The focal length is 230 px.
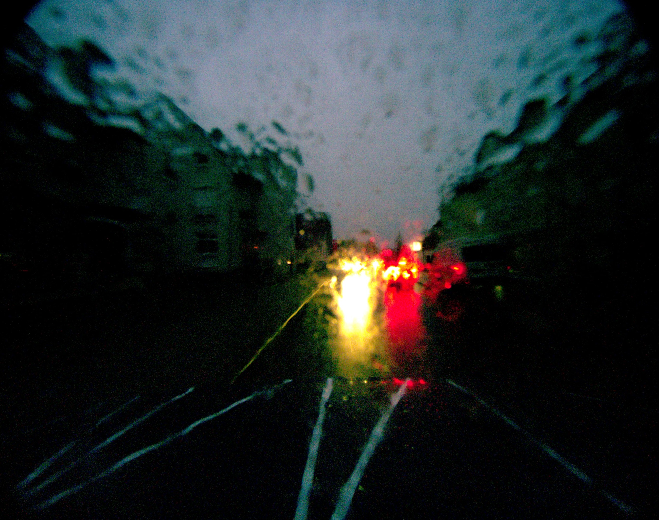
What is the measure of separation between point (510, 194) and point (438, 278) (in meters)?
6.65

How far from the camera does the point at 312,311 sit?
25.8 ft

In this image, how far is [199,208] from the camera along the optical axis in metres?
16.5

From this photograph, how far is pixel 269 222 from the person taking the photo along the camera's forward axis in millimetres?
19332

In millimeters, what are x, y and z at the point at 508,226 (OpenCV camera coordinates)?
(10714, -2188, 13932)

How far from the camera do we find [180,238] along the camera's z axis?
16886 mm

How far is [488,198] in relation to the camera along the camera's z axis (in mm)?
16515

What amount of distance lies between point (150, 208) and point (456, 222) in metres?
25.7

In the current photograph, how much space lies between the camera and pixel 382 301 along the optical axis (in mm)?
9402

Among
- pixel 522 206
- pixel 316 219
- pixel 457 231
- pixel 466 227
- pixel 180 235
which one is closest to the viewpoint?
pixel 522 206

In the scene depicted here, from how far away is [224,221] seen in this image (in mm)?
16570

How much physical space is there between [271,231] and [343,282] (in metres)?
7.57

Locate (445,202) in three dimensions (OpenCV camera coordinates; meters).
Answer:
(12.35, -6.47, 25.03)

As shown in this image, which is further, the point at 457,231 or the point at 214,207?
the point at 457,231

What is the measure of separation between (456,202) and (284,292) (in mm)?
18702

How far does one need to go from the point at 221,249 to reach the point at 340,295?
33.7ft

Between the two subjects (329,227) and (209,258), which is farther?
(329,227)

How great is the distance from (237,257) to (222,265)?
1.12 meters

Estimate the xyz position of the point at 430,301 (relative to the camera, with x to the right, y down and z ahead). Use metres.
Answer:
(4.05, 1.58, 9.40)

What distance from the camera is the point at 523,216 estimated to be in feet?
41.2

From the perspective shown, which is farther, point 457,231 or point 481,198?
point 457,231

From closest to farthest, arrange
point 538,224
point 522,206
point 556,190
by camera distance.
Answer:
1. point 556,190
2. point 538,224
3. point 522,206

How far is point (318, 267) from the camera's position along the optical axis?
33015 mm
